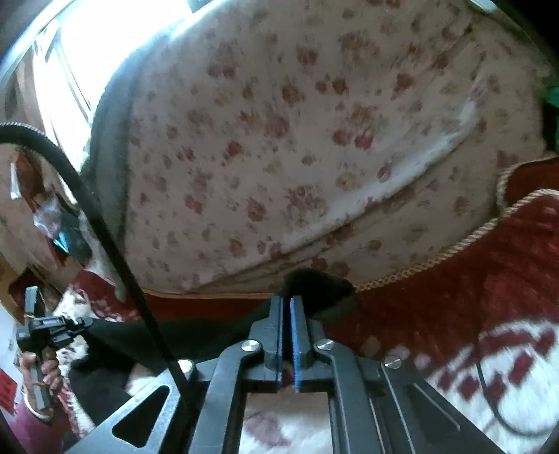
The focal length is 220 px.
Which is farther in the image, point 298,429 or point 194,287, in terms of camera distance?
point 194,287

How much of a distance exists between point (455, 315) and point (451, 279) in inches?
1.46

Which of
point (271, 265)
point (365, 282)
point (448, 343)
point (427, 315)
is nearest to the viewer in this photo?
point (448, 343)

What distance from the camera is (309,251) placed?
26.1cm

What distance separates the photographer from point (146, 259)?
415mm

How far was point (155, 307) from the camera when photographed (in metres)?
0.405

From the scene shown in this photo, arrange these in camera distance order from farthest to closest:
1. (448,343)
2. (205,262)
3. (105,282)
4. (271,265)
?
(105,282), (205,262), (271,265), (448,343)

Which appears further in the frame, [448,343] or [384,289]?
[384,289]

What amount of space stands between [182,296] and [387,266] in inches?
14.48

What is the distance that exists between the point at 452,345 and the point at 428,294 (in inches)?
2.37

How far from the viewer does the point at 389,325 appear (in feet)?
0.636

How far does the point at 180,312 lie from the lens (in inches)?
14.10

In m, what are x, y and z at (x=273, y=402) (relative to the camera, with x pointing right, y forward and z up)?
(-0.009, 0.170, -0.151)

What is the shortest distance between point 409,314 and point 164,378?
214mm

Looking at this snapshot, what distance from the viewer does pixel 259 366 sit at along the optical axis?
0.074m

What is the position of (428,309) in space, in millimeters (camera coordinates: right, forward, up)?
(144, 168, -61)

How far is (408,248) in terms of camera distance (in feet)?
0.688

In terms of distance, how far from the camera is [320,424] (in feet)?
0.452

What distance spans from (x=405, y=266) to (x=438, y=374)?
5.05 inches

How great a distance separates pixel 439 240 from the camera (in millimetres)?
190

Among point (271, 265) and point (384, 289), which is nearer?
point (384, 289)

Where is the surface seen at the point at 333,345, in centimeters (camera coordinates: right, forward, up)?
(2.1, 8.0, -4.0)

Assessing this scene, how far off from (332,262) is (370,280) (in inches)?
2.05
